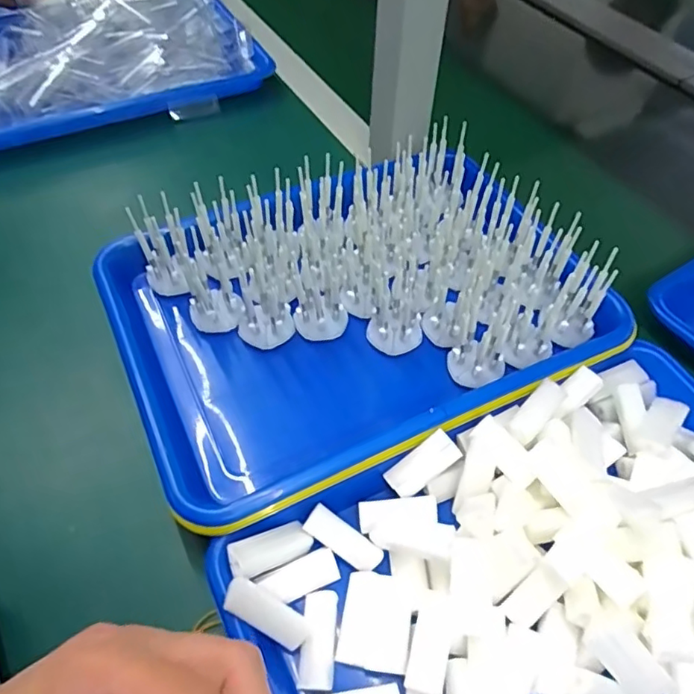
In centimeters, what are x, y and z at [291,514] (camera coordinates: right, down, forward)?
(-3.2, 9.6, 31.4)

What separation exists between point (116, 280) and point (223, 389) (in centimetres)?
12.7

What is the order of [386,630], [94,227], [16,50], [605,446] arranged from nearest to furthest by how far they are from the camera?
[386,630] → [605,446] → [94,227] → [16,50]

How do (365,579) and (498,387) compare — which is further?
(498,387)

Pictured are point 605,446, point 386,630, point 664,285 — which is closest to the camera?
point 386,630

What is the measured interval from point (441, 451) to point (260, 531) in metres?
0.115

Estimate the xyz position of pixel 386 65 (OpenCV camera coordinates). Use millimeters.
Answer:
(33, -233, 467)

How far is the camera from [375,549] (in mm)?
310

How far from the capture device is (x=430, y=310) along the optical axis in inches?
16.11

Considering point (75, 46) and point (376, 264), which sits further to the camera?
point (75, 46)

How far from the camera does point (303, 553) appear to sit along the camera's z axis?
1.023ft

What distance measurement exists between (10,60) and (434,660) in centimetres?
72.8

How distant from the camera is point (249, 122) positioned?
640 mm

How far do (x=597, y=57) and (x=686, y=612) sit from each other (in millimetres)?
2033

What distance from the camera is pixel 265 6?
128.4cm

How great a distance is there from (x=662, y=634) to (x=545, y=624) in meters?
0.054

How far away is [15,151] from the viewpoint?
572mm

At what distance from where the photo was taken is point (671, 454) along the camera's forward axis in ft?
1.077

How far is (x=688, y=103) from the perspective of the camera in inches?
28.31

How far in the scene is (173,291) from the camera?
1.397 feet

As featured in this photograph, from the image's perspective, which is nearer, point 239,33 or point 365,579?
point 365,579

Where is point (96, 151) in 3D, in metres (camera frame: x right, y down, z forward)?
(-0.253, -0.197, 0.571)

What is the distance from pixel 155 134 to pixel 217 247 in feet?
0.816
